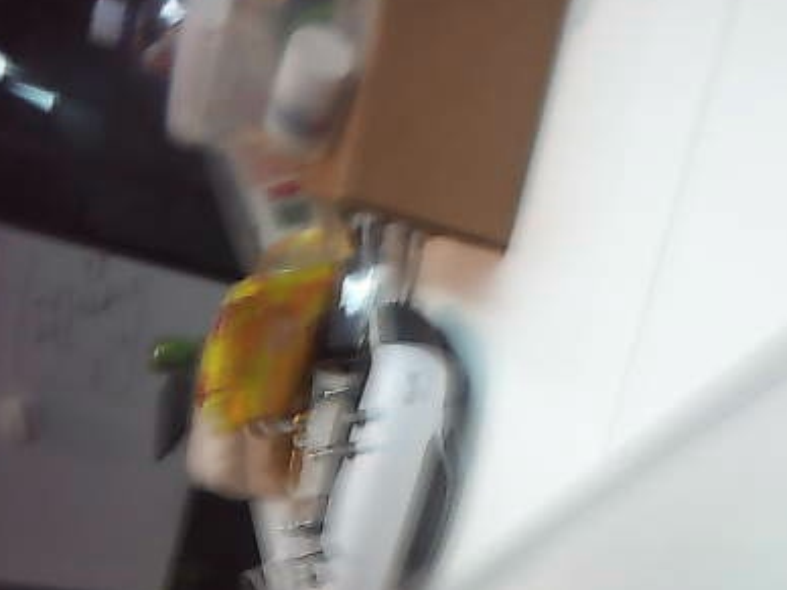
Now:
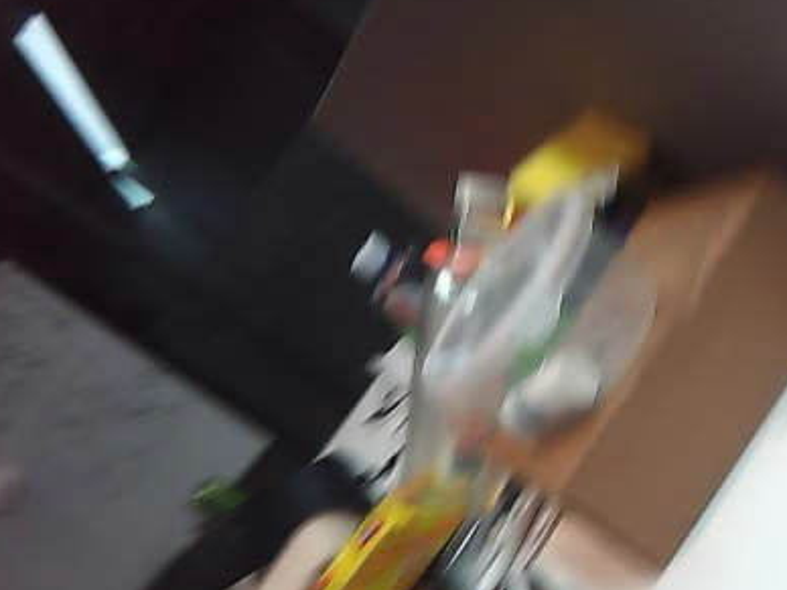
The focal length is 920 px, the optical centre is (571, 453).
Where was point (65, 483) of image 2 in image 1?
[72, 393]
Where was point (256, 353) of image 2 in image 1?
[190, 202]
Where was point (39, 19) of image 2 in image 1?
out of view
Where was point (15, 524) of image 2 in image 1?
[46, 446]
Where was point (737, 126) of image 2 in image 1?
out of view
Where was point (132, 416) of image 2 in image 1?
[102, 308]
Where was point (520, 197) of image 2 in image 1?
out of view
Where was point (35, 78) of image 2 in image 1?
out of view
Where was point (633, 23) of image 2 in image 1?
out of view
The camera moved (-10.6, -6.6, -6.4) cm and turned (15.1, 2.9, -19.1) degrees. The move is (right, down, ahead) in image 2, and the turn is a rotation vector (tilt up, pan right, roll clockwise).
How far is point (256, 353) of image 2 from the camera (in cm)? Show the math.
Same point in image 1: (190, 202)
Lens distortion: small
Without the rotation = (190, 202) rotated by (-15.1, -2.9, 19.1) degrees = (218, 330)
Parallax in x = 218 - 256 = -38 px
Pixels from centre = 218 - 571 = -353 px
Depth = (focal length * move right - pixels from centre * move ahead) / parallax = (920 * (-10.6) - (-353) * (-6.4)) / (-38) = (-9752 - 2259.2) / (-38) = -12011.2 / (-38) = 316.1 cm
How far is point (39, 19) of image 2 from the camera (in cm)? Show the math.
Same point in image 1: out of view, so can't triangulate
Depth by eye ≈ 283.6 cm
